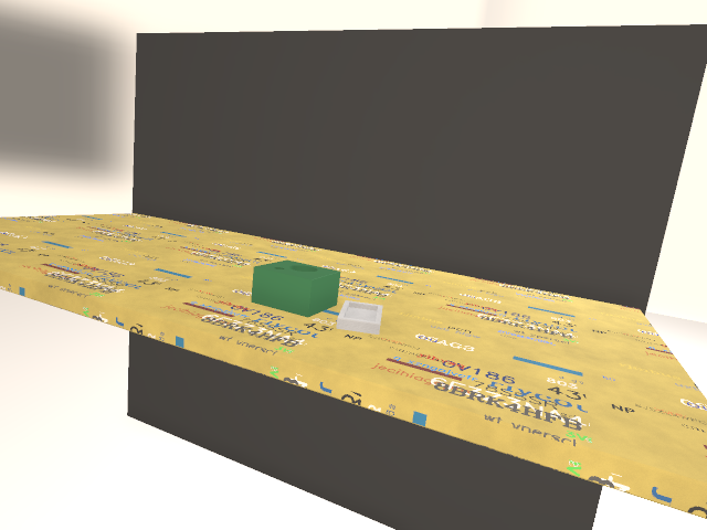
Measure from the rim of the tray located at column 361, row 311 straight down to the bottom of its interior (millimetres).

8 millimetres

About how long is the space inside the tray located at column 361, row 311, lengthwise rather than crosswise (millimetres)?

80 millimetres

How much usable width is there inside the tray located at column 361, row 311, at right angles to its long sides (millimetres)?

44 millimetres

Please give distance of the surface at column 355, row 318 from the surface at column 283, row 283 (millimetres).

116 millimetres

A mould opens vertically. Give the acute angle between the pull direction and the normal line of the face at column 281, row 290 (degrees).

90 deg

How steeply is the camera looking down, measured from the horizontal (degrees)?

11 deg

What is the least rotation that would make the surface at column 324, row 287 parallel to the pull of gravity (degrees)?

0 deg

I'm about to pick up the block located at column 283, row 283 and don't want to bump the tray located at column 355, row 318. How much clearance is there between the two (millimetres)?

20 millimetres

